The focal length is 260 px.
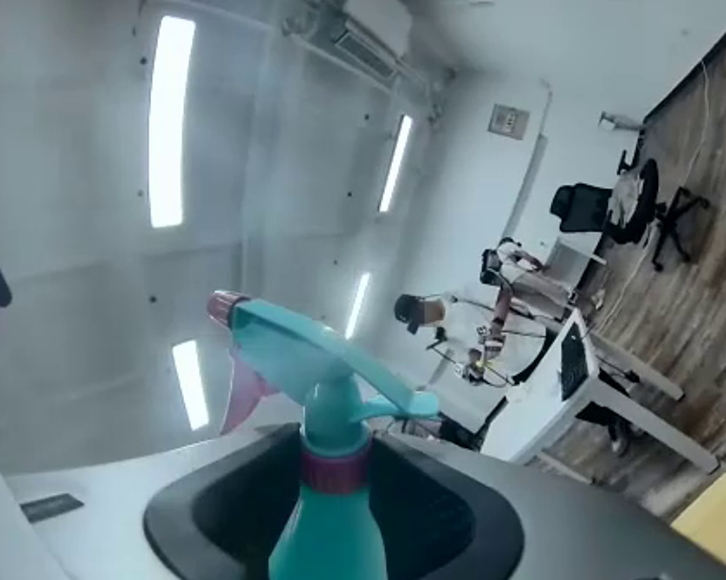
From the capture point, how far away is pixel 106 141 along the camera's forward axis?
5.079 ft

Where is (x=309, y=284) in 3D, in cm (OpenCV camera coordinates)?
(-93.4, -9.1, 453.7)

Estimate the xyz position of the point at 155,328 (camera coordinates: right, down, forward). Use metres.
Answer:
(-2.632, 0.493, 2.763)

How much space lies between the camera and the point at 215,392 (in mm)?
4047

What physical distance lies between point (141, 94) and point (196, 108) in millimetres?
560

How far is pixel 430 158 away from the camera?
4921 mm

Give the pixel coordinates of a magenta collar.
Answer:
(337,461)

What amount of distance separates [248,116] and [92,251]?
7.209 ft

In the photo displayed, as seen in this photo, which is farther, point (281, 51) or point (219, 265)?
point (219, 265)

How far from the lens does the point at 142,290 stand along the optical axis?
246.2cm

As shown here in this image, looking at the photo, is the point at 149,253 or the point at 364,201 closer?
the point at 149,253

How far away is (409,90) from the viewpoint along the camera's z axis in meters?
3.82

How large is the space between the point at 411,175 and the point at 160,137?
4.47m

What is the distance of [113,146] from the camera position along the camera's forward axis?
5.323 feet

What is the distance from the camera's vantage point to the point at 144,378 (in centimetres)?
287.8

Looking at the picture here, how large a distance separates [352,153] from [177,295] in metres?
3.28

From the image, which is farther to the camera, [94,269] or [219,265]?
[219,265]

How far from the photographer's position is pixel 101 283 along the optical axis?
6.660 feet
